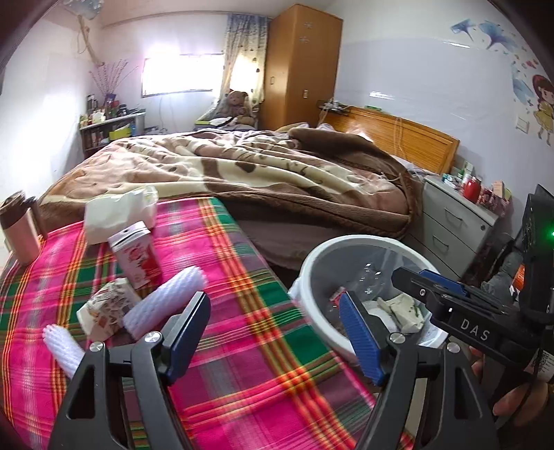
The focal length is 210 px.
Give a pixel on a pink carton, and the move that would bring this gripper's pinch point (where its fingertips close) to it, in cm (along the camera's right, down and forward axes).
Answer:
[139,256], offset (-16.2, -1.4, 9.0)

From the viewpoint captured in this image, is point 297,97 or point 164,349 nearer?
point 164,349

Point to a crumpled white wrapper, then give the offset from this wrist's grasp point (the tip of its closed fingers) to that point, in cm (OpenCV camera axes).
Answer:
(121, 215), offset (-25.2, -7.5, 15.7)

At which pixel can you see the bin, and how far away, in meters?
[346,239], 0.352 meters

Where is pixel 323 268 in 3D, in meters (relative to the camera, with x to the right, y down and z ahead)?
(0.080, 0.046, 0.334)

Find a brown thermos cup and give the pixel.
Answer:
[21, 228]

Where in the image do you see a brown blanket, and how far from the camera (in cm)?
(260, 170), 71.1 cm

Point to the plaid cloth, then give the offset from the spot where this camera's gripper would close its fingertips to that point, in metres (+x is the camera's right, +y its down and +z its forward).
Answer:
[242,363], offset (-0.030, 0.088, 0.053)

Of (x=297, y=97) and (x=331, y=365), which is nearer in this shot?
(x=331, y=365)

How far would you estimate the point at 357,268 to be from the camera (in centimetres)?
36.5

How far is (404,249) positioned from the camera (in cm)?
32.9

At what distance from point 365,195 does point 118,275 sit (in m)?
0.802

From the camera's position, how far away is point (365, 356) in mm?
76

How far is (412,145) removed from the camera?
1.088 meters

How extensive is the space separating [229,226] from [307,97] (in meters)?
1.988

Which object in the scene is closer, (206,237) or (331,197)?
(206,237)

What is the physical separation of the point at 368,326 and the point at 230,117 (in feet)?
8.383

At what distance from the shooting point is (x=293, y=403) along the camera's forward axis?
0.153 meters

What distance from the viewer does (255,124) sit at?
2328 mm

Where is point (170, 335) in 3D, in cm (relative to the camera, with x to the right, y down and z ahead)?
(-4.3, 4.0, 7.5)

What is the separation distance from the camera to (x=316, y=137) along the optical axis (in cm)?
110.6

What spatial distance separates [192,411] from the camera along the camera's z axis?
134 millimetres

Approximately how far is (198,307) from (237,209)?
43.3cm
